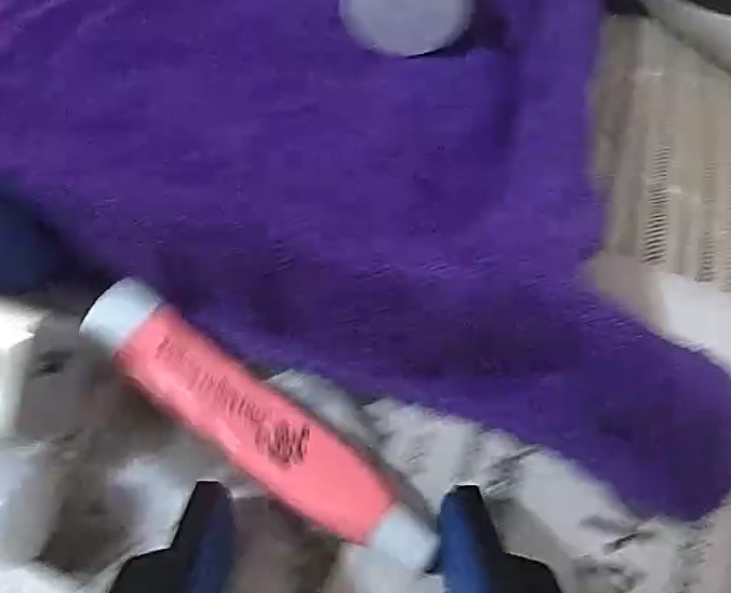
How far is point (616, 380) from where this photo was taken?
0.355ft

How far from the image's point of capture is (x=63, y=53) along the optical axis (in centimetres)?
20.4

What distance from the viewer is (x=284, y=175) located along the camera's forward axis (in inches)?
6.69

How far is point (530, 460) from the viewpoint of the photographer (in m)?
0.13

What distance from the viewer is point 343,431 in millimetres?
134

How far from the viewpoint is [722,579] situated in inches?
4.50

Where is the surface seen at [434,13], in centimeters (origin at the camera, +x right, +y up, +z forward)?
(2.2, 8.8, 19.3)

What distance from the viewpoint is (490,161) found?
17.5 cm

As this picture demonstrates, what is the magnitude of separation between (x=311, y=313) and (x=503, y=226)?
1.62 inches

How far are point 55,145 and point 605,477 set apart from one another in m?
0.17

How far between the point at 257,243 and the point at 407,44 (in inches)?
4.45

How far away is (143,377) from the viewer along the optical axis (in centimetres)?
12.3

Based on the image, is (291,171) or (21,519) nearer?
(21,519)

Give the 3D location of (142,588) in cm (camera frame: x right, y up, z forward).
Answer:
(-3.1, -4.1, 8.4)

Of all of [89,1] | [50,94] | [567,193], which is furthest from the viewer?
[89,1]

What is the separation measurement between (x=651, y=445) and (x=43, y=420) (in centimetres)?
11.7

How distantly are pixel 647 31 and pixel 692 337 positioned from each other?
15.4 cm

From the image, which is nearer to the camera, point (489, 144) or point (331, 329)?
point (331, 329)

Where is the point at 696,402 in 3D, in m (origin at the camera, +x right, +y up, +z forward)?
(0.060, -0.018, 0.109)

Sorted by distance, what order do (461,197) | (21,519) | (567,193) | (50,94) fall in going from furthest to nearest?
(50,94), (461,197), (567,193), (21,519)

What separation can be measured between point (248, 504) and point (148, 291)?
1.89 inches

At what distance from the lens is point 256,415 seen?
118 mm

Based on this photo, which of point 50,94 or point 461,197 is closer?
point 461,197
